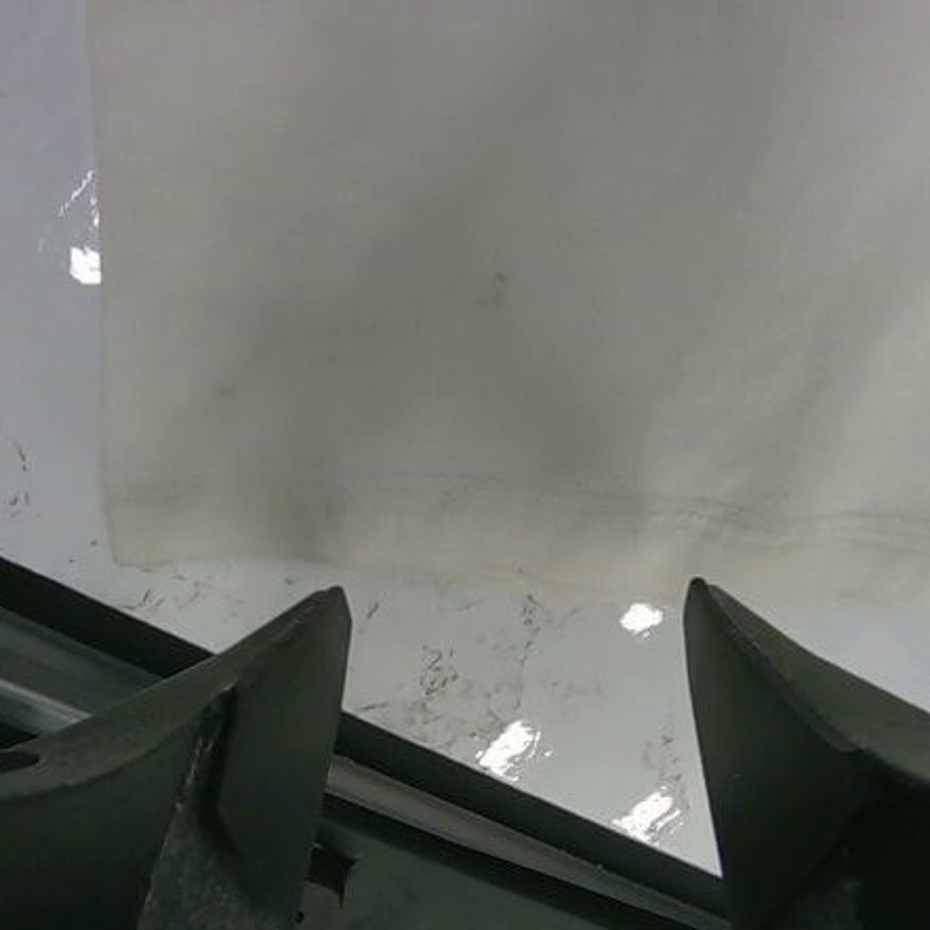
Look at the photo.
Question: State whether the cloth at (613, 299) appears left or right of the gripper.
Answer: The answer is right.

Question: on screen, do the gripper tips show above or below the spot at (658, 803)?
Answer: The gripper tips appear above the spot at (658, 803) in the image.

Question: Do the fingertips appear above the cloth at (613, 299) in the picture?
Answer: No.

